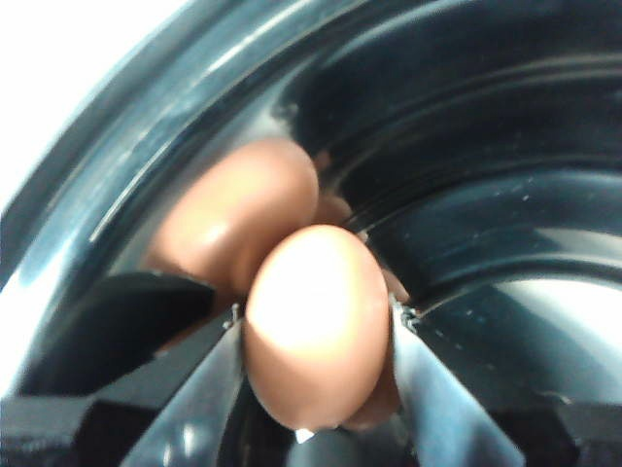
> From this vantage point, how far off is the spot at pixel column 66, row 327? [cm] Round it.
10
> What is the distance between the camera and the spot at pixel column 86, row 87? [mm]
100
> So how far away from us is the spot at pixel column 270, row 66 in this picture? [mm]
95
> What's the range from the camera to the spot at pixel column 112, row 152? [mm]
94
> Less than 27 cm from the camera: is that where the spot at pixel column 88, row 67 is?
yes
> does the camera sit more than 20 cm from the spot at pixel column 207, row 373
no
